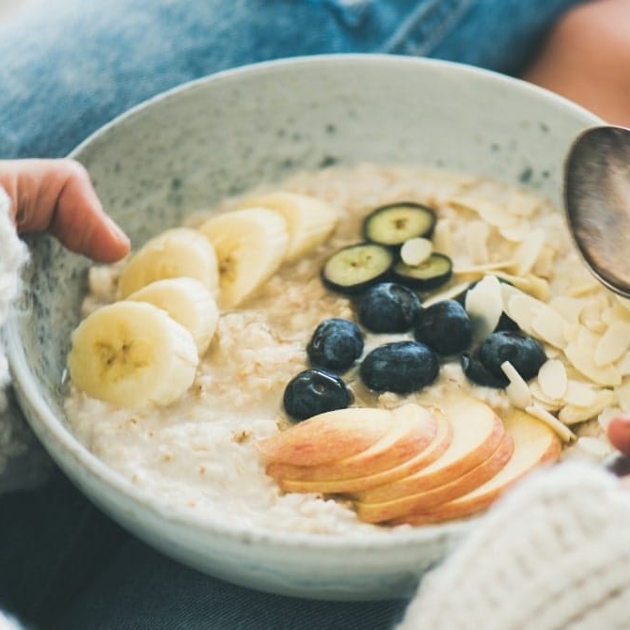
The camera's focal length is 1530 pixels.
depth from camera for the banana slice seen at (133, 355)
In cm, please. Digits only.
41.2
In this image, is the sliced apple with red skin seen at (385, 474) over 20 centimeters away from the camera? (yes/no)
yes
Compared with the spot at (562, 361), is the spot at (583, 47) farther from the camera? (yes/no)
yes
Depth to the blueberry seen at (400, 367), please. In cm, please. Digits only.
41.5
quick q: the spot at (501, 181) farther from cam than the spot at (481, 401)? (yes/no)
yes
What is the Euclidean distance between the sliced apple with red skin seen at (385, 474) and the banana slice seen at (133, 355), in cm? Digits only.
7.8
